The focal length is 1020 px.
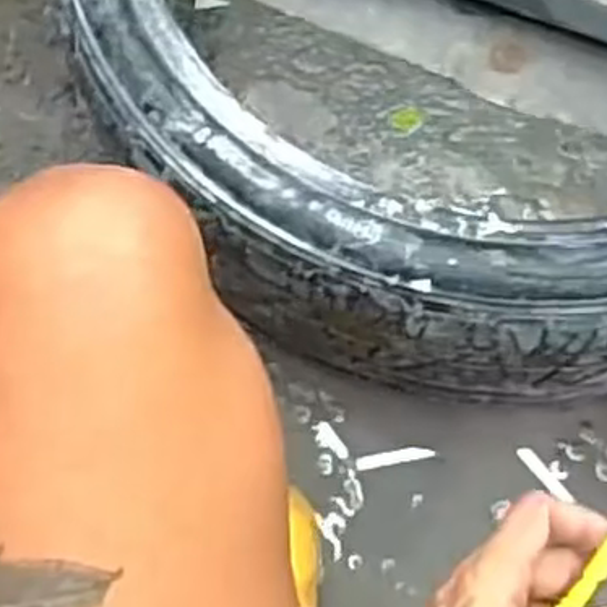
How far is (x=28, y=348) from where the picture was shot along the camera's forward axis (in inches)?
14.78

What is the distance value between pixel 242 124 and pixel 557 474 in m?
0.381

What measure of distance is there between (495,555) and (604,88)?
10.76 inches

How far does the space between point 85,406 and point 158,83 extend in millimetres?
272

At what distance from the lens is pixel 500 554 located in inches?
16.73

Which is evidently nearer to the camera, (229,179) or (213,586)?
(213,586)

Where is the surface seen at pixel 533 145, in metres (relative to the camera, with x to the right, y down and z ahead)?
(0.194, -0.133, 0.841)

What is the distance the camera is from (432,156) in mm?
842

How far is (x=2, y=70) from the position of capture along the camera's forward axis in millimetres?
878

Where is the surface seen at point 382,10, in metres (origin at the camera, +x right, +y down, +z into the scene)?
(0.046, -0.174, 0.585)

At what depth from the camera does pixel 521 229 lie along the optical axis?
56.7 centimetres

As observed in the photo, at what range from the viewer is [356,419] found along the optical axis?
800 millimetres

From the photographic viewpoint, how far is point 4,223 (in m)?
0.399

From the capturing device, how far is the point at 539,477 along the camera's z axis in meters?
0.783

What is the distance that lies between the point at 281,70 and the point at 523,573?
55.1 cm

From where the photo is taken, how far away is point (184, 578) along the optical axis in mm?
396

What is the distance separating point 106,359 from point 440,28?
307 millimetres

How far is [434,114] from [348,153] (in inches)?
3.24

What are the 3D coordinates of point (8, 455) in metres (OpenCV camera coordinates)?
(-0.104, 0.052, 0.379)
